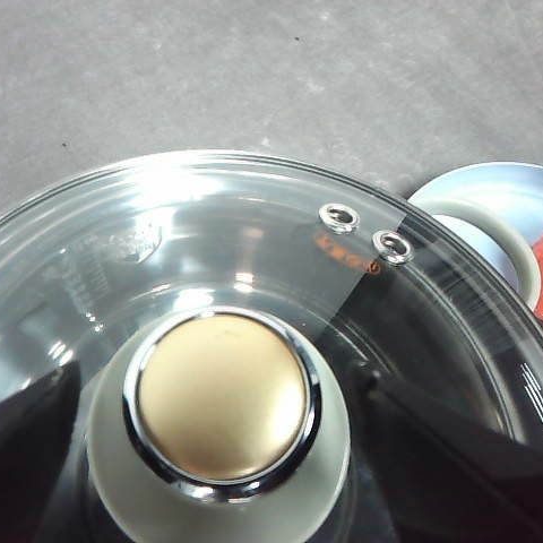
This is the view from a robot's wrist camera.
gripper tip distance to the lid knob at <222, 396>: 1.2cm
